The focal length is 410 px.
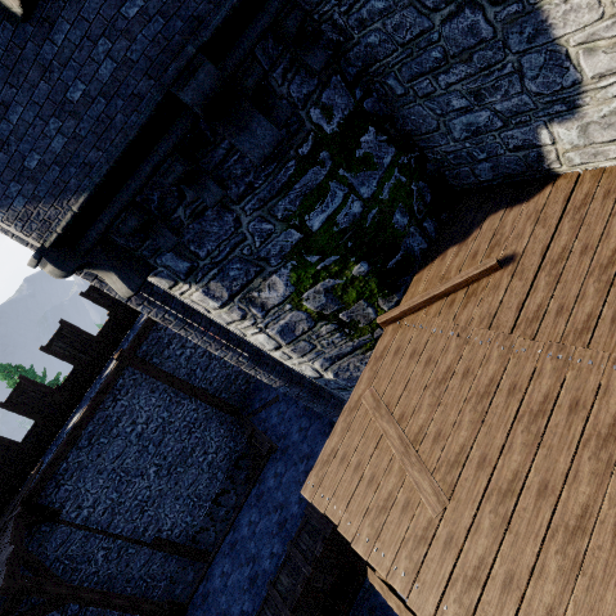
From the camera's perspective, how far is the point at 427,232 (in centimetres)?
692

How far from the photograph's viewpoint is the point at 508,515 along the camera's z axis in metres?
4.00

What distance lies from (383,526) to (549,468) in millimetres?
1967

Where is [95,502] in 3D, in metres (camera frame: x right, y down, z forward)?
(-7.07, 6.41, 14.32)

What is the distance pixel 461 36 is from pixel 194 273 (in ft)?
16.0

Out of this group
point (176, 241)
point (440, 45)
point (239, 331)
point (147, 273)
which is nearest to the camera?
point (440, 45)

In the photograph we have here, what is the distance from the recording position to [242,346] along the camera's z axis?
9524 millimetres

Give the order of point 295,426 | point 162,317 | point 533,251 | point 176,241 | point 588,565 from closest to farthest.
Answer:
point 588,565
point 533,251
point 176,241
point 162,317
point 295,426

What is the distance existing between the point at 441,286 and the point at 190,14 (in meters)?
4.57

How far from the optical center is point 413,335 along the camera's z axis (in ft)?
20.0

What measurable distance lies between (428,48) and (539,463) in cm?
484

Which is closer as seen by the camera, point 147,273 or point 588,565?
point 588,565

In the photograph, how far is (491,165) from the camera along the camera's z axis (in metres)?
6.14

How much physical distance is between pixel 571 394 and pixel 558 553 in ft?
4.64

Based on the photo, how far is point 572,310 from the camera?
4553 mm

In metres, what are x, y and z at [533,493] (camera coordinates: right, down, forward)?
(2.10, 1.72, 3.94)

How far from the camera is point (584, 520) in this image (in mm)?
3563

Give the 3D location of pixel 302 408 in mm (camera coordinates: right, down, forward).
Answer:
(-170, 3228, 13702)

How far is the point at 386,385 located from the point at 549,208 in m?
3.29

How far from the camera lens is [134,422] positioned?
575 inches

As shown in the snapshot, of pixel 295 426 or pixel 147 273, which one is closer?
pixel 147 273

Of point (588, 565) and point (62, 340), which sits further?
point (62, 340)

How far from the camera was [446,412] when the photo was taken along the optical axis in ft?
16.5
